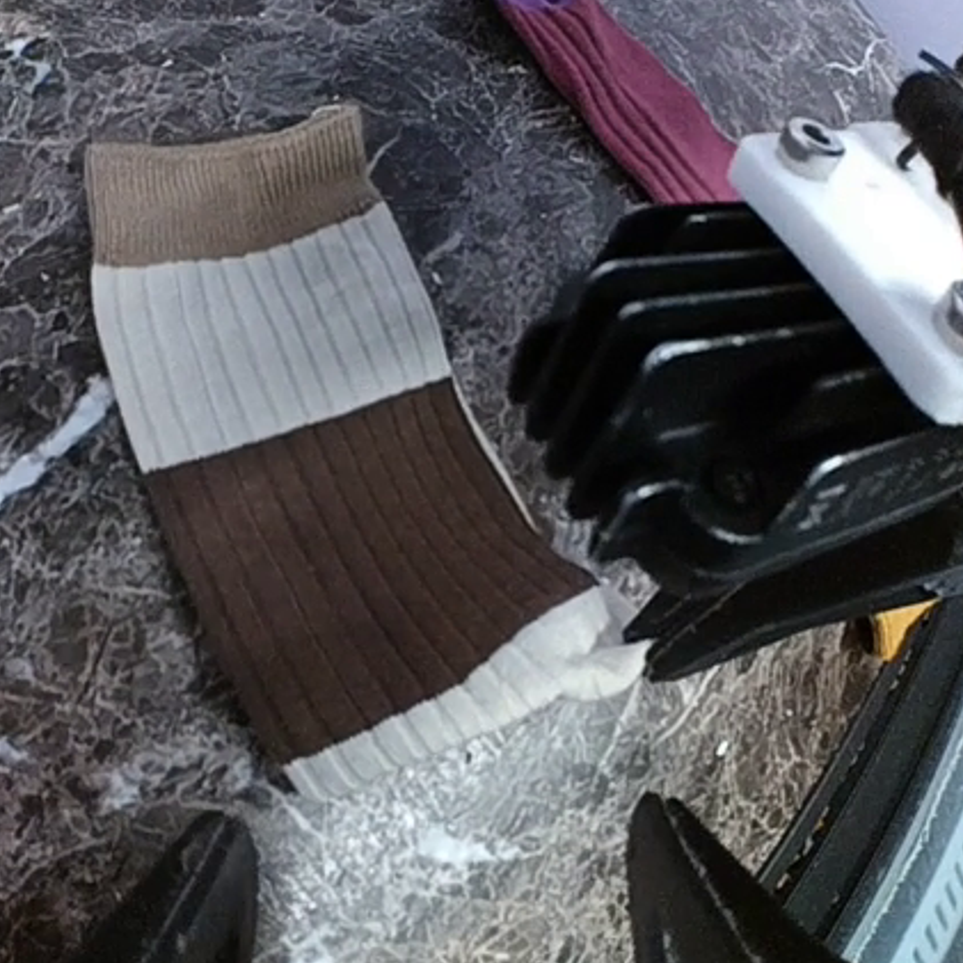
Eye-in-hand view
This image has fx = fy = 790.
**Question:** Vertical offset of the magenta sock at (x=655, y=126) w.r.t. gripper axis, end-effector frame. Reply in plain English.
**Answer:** The gripper-frame vertical offset from the gripper line to the magenta sock at (x=655, y=126) comes out to 7.8 cm up.

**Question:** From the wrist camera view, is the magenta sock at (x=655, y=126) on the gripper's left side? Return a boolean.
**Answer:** False

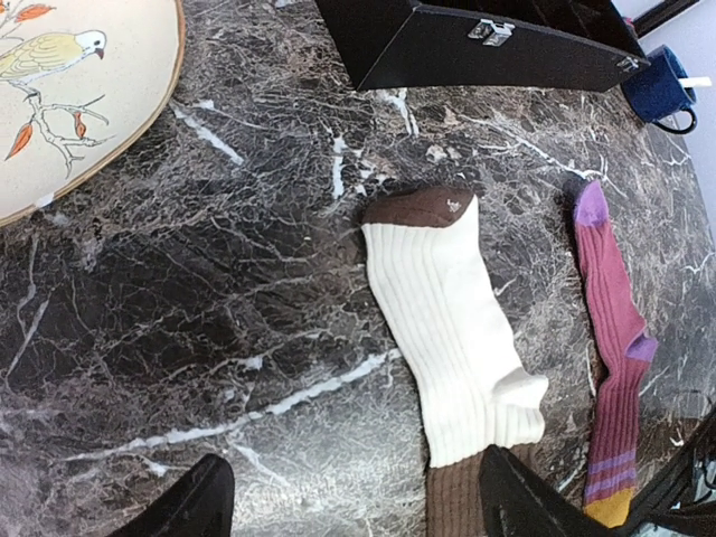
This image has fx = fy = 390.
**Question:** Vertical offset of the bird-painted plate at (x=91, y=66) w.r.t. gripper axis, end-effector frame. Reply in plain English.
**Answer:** The gripper-frame vertical offset from the gripper line to the bird-painted plate at (x=91, y=66) comes out to 12.2 cm up.

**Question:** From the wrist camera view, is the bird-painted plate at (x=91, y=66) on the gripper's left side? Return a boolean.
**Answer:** True

